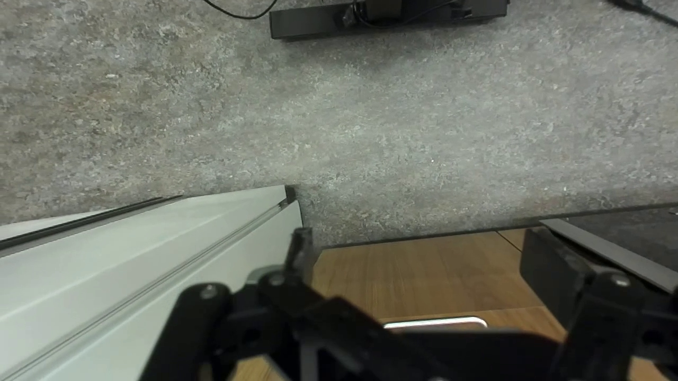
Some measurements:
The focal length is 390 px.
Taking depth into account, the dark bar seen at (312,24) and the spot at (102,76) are 70 centimetres apart.
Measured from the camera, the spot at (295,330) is 10 centimetres away.
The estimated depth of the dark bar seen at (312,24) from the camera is 105 centimetres.
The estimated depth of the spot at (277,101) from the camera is 115 centimetres.
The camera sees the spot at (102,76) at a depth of 122 centimetres.
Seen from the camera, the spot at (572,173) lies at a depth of 102 centimetres.
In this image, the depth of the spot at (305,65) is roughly 112 centimetres.
